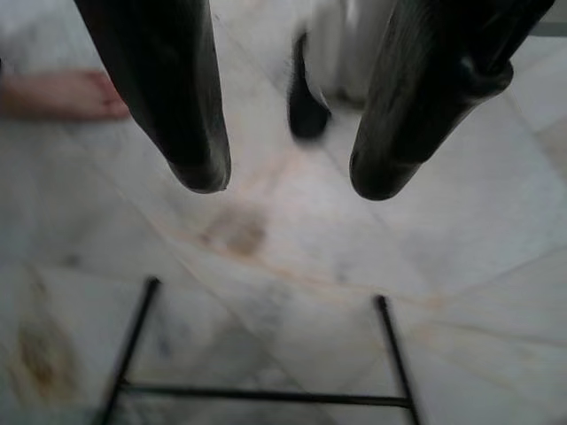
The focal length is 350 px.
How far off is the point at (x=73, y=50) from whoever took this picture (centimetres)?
The depth is 56.0 centimetres.
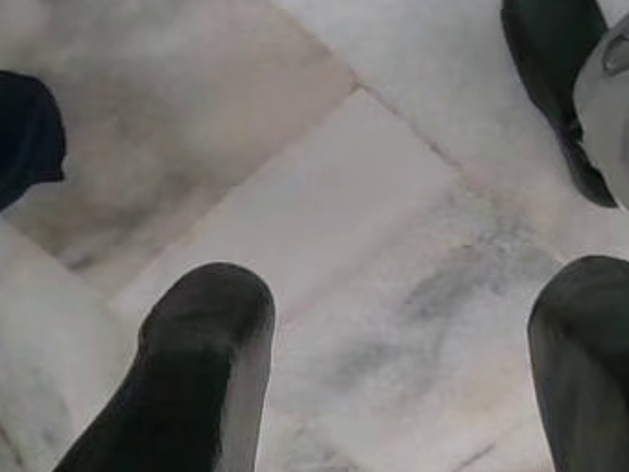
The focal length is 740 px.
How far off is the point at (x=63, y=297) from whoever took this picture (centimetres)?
The depth is 67.7 centimetres.
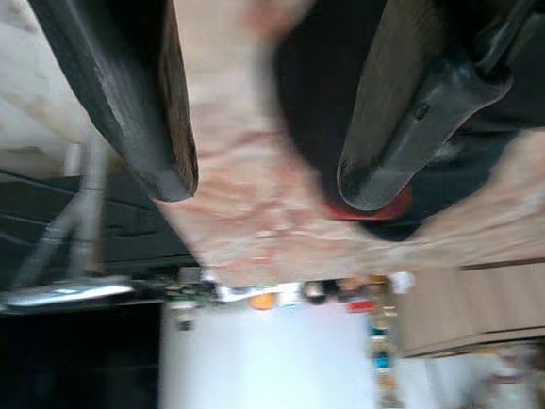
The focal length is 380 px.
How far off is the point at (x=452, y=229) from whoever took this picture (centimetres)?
The depth is 53.0 centimetres.
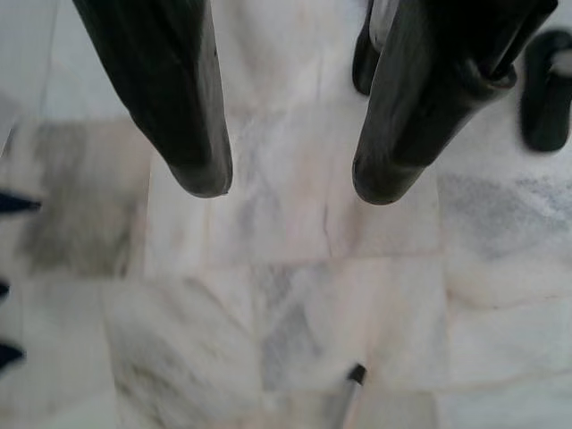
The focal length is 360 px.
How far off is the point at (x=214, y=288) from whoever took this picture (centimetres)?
The depth is 66.8 centimetres.
